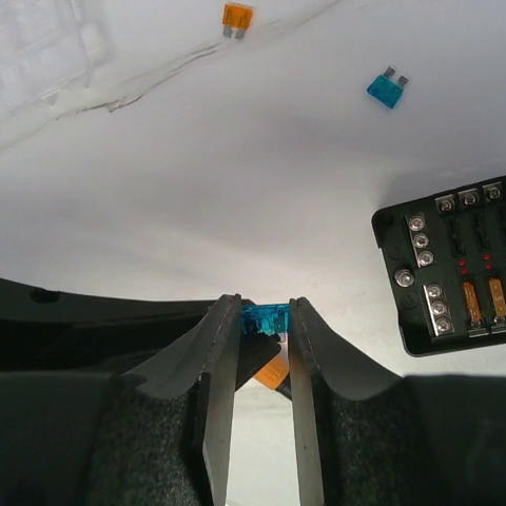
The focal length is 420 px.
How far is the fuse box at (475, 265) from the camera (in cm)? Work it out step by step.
True size ≈ 8.6 cm
Edge pixels: (458, 187), (494, 344)
Apparent size = √((494 − 458)² + (344 − 187)²) = 161 px
Distance from the camera = focal length × true size / apparent size = 420 × 8.6 / 161 = 22.4 cm
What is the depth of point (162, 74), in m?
0.286
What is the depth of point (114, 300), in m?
0.155
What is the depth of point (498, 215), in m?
0.216
